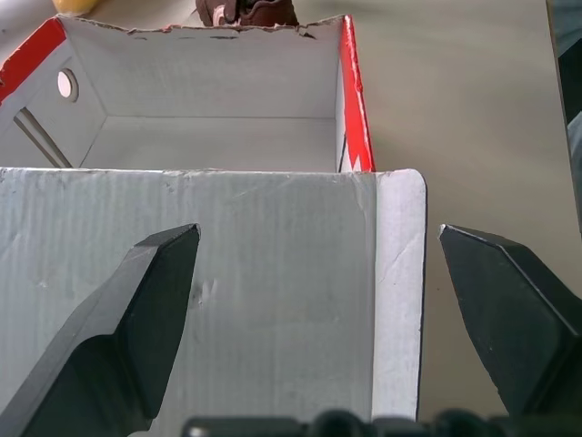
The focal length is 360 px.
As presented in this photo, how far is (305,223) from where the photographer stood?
120 millimetres

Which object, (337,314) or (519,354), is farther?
(337,314)

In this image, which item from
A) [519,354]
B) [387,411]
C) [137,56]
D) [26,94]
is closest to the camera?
[519,354]

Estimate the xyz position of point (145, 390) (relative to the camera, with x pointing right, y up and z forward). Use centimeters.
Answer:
(-2.8, -3.2, 6.7)

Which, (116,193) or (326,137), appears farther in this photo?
(326,137)

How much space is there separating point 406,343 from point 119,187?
106mm

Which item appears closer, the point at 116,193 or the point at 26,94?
the point at 116,193

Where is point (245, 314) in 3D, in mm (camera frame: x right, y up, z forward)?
(-15, -31, 118)

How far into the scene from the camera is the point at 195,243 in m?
0.101

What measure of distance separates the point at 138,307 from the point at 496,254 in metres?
0.075

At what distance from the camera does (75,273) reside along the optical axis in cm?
12.0

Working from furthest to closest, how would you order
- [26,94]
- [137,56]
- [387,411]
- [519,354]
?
1. [137,56]
2. [26,94]
3. [387,411]
4. [519,354]

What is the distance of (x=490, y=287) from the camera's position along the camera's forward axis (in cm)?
8.1

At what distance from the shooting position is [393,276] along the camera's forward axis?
0.112m

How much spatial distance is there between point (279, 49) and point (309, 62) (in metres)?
0.020

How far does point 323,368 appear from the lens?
0.383 feet

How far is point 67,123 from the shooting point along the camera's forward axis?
0.727ft

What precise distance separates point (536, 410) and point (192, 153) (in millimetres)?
226

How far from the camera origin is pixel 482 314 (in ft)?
0.277

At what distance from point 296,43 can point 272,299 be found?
6.30 inches

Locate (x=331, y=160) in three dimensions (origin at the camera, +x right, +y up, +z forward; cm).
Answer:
(2.6, 4.0, 23.6)

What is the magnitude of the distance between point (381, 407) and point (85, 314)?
0.092m

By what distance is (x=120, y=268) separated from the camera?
7.3 cm
